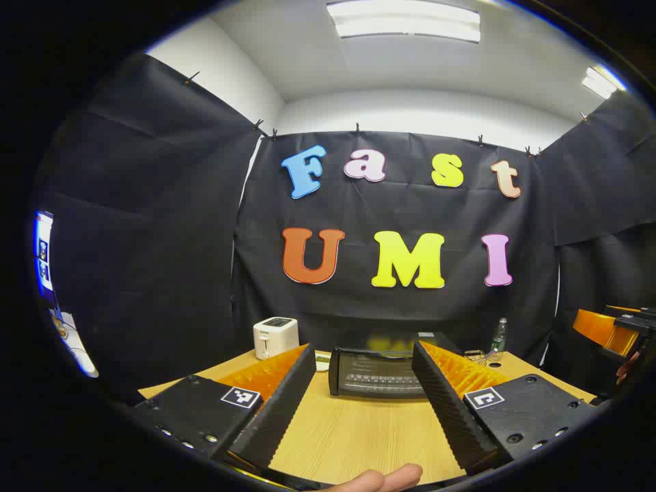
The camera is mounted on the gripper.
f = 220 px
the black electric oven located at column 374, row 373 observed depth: 0.428 m
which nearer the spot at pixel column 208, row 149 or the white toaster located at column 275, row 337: The white toaster located at column 275, row 337
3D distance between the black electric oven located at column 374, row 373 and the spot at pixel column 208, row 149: 1.178 m
